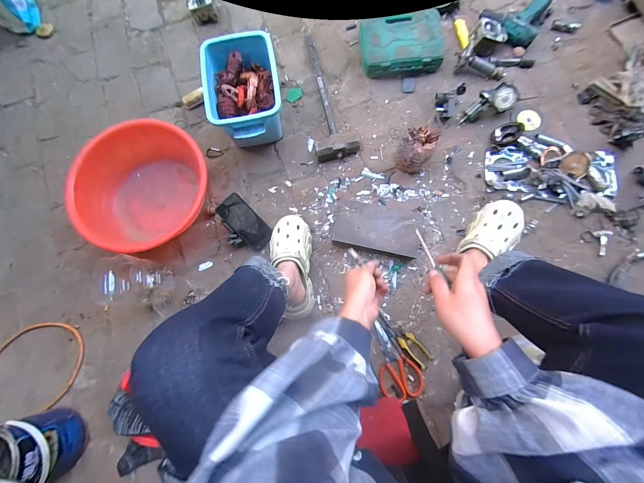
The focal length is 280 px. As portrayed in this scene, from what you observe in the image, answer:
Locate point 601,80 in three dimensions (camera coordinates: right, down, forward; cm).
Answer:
(76.1, -43.8, 75.5)

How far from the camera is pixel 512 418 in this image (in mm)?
265

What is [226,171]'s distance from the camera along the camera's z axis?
83.1 centimetres

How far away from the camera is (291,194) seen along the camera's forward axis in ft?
2.656

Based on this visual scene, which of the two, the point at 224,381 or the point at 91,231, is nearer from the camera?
the point at 224,381

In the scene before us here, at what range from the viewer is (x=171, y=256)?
0.773m

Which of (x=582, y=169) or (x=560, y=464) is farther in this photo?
(x=582, y=169)

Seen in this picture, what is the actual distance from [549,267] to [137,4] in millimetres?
1373

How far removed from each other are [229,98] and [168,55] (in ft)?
1.191

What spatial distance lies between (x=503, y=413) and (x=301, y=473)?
8.01 inches

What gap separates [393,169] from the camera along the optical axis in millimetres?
800

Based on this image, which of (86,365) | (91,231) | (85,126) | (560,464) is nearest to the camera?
(560,464)

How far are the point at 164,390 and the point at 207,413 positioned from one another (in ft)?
0.149

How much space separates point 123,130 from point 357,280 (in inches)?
29.70

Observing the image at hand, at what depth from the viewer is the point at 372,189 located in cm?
79.7

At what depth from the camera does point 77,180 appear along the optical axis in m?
0.712

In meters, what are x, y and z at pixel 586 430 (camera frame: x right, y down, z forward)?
(0.219, 0.157, 0.230)

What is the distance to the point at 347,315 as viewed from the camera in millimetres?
398

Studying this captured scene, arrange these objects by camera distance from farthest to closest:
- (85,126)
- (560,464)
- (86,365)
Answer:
1. (85,126)
2. (86,365)
3. (560,464)

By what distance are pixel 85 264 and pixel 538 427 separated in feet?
3.380

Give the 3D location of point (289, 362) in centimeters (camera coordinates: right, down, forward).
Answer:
(-3.4, 12.8, 29.2)

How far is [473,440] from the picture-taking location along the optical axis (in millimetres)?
275
